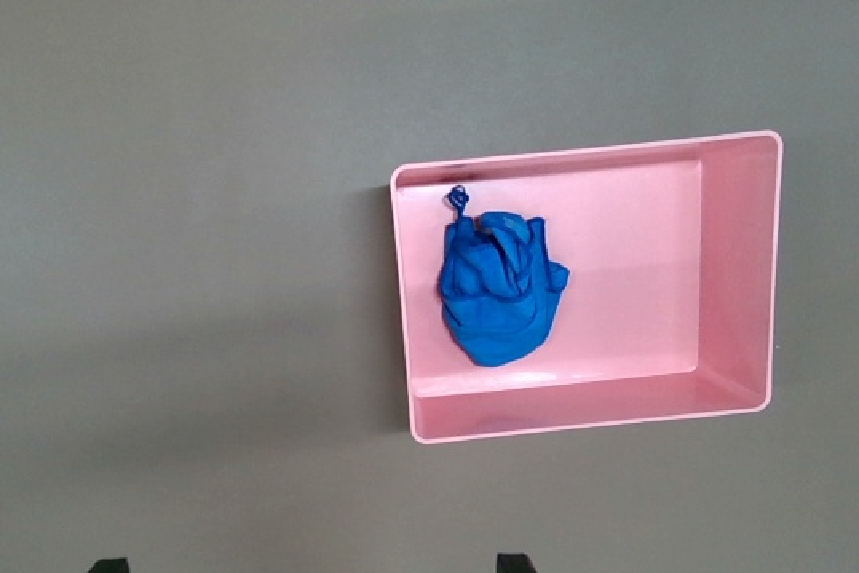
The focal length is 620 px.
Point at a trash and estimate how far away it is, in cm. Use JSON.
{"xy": [498, 292], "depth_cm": 58.6}
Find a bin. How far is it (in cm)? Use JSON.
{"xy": [639, 214], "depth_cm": 60.6}
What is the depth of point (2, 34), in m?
0.569
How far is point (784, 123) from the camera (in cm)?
58.9
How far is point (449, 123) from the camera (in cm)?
58.9
